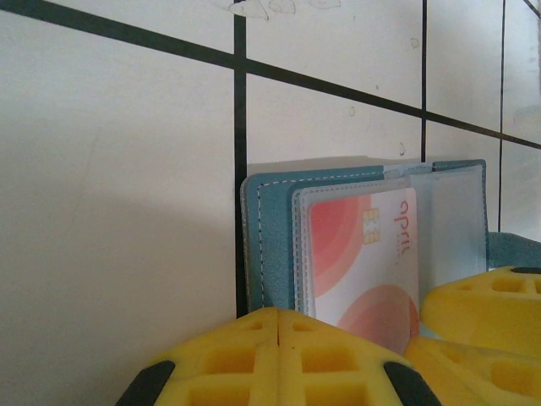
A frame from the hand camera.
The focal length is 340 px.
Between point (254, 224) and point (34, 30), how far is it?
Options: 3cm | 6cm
6cm

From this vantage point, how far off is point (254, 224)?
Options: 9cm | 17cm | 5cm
9cm

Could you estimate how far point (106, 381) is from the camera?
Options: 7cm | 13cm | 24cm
7cm

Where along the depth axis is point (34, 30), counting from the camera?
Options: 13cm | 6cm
6cm

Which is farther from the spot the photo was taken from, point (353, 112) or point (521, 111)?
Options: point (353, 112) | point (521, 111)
point (521, 111)

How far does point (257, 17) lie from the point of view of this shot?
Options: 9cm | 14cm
9cm

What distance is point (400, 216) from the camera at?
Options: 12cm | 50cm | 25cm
12cm

